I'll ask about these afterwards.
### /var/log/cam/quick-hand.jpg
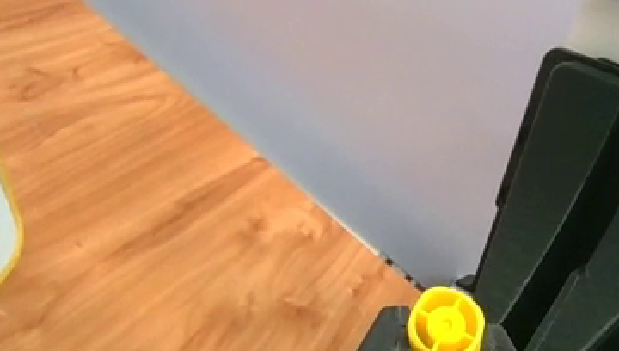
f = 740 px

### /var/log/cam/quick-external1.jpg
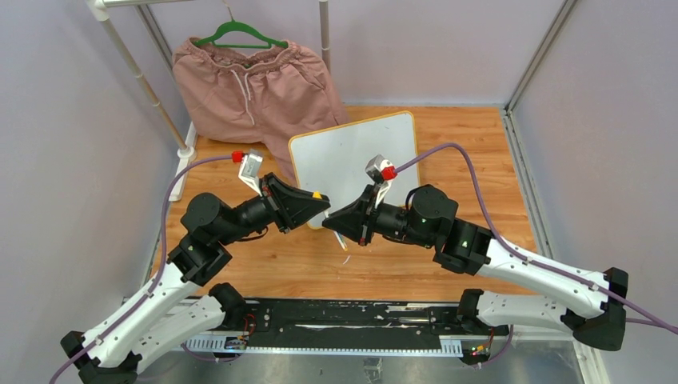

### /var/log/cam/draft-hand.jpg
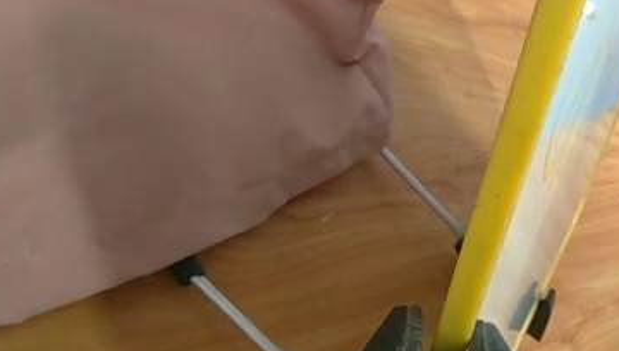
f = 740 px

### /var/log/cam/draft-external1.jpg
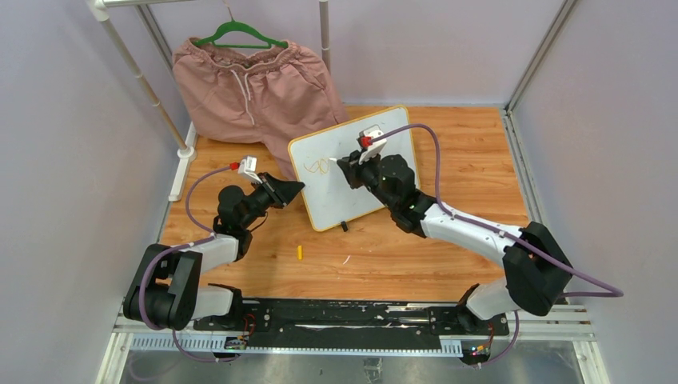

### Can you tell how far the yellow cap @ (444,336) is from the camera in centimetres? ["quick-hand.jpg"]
11.7 cm, roughly.

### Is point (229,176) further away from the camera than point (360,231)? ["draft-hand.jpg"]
No.

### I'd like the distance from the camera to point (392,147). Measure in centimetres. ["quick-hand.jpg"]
Its depth is about 85.7 cm.

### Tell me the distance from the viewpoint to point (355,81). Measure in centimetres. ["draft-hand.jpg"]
The camera is 37.2 cm from point (355,81).

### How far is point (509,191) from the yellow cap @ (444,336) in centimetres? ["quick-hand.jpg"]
Close to 7.8 cm.

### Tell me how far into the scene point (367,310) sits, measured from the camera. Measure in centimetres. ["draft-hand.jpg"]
It's about 34.5 cm away.

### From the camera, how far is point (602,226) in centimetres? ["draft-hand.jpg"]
55.9 cm, roughly.

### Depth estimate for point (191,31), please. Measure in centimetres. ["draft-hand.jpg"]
Close to 30.0 cm.

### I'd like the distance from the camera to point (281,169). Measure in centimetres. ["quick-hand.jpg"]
92.4 cm, roughly.

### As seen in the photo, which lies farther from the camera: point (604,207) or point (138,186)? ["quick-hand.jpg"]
Point (138,186) is the more distant one.

